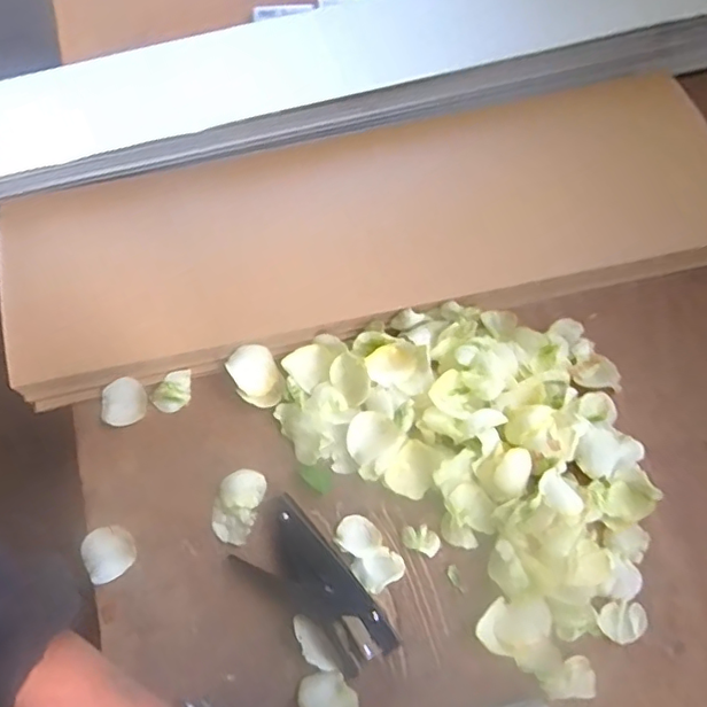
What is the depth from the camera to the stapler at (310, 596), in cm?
54.3
